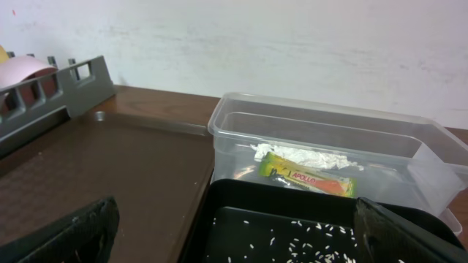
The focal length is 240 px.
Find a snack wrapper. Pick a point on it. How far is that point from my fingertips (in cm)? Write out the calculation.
Where the fingertips would meet: pixel (231, 217), depth ≈ 9.5 cm
Snack wrapper: pixel (309, 179), depth ≈ 30.8 cm
Forward = object depth − fingertip depth = 30.8 − 9.5 = 21.3 cm
Right of the fingertips ≈ 10.1 cm
Down from the fingertips ≈ 2.9 cm
Distance = √(forward² + right² + down²) = √(21.3² + 10.1² + 2.9²) = 23.8 cm
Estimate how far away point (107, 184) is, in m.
0.328
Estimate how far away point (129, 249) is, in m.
0.248
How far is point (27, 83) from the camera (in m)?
0.379
